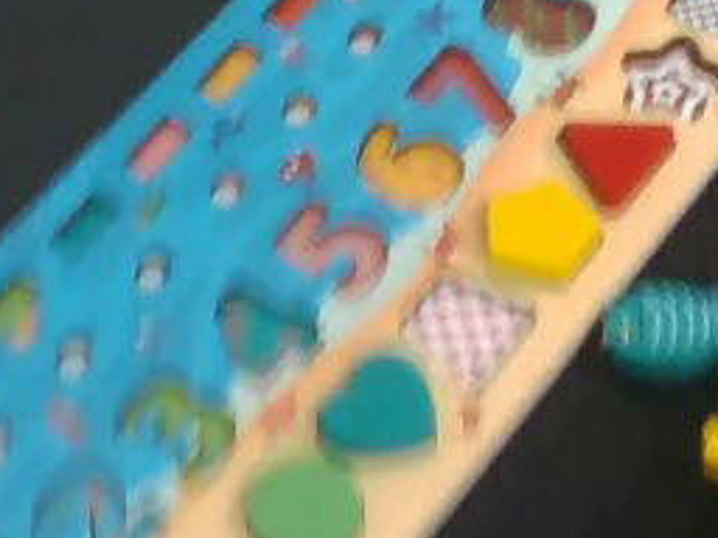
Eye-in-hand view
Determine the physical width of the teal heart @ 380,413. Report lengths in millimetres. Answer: around 30 millimetres
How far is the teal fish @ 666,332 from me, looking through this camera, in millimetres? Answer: around 491 millimetres
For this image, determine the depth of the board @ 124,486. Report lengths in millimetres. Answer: around 502 millimetres
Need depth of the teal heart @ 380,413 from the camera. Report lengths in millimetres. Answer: around 498 millimetres
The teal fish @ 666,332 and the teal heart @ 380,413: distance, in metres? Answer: around 0.085 metres
